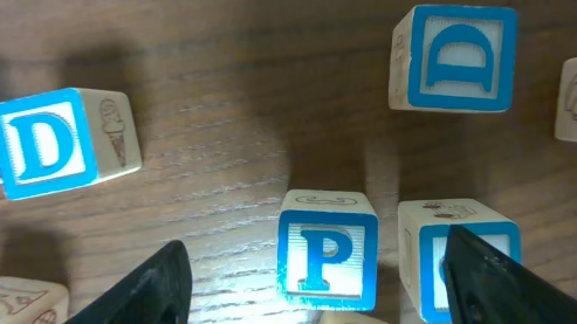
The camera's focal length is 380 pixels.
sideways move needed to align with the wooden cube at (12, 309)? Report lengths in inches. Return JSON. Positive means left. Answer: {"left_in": 3.9}
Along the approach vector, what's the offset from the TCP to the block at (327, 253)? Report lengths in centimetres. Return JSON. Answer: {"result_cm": 1.6}
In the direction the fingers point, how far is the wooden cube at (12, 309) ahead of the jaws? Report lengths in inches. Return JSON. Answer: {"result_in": 0.7}
